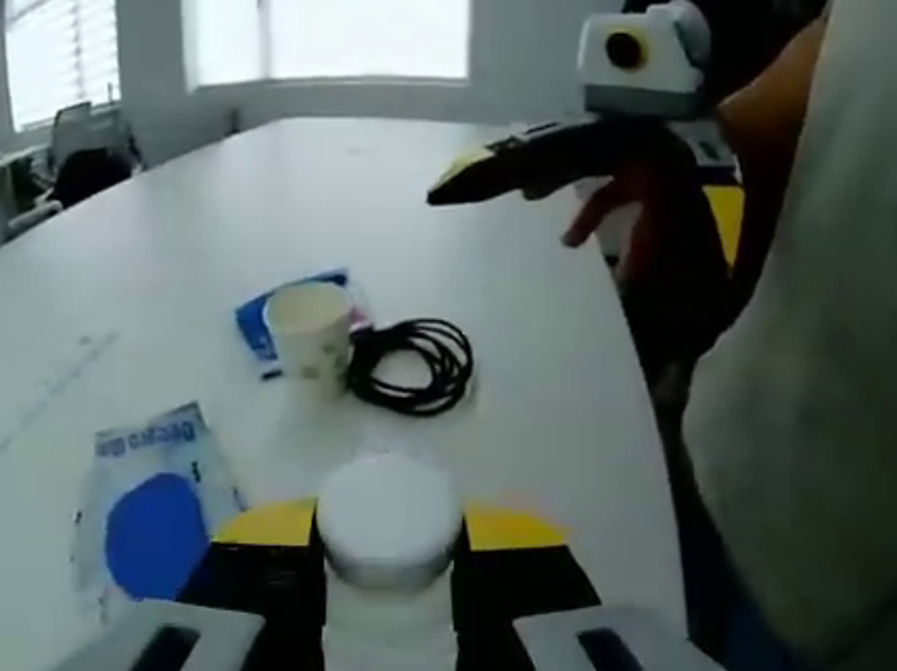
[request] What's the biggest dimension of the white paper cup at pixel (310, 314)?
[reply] Best guess, 8.7cm.
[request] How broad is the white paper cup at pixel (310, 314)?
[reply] Maybe 6.1cm.
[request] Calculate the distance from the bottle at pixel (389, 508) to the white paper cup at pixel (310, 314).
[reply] Roughly 28.7cm.
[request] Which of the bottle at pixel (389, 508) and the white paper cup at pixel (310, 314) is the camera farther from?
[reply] That would be the white paper cup.
